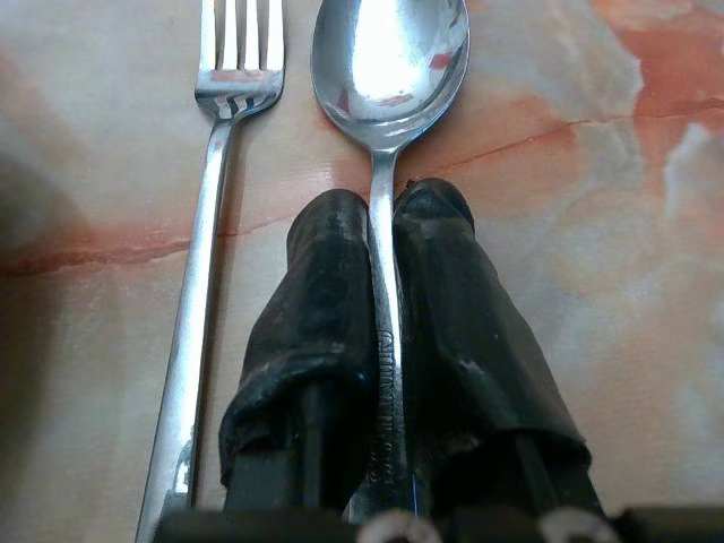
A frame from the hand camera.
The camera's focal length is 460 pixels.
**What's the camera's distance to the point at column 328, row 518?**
0.082 meters

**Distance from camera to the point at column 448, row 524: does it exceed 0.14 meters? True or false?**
False

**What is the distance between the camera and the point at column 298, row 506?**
0.091 meters

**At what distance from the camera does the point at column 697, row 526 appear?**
0.079 meters

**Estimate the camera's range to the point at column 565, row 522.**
0.084 meters

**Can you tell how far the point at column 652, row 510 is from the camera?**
0.081 meters

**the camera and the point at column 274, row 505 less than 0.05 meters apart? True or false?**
False

